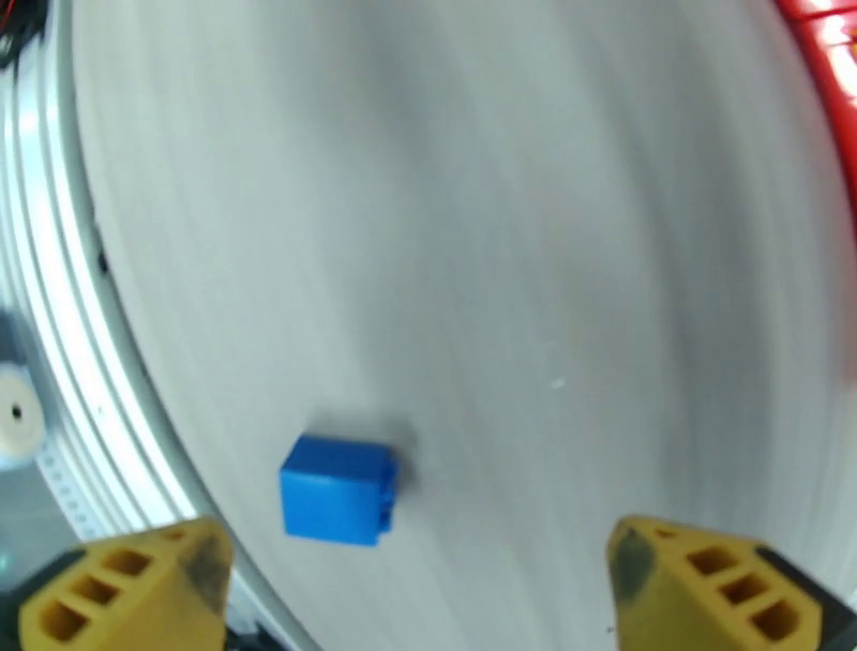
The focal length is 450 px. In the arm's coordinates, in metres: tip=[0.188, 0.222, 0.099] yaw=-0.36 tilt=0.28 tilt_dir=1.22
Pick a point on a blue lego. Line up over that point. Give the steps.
Blue lego: pixel (337, 484)
Spot straight below the gripper: (433, 405)
Offset right in the image ≈ -0.035 m
Offset up in the image ≈ -0.021 m
Image right, in the arm's axes = (cos(yaw), sin(yaw)) = (cos(-0.36), sin(-0.36)) = (0.936, -0.352)
Image up, in the arm's axes = (-sin(yaw), cos(yaw)) = (0.352, 0.936)
Move = offset right · image right + offset up · image up = -0.035 · (0.936, -0.352) + (-0.021) · (0.352, 0.936) = (-0.040, -0.007) m
New position = tip + move = (0.188, 0.222) + (-0.040, -0.007) = (0.148, 0.215) m
Distance to move = √((-0.040)² + (-0.007)²) = 0.041 m
Already lined up (within 0.02 m)? 0.041 ≥ 0.02, so no
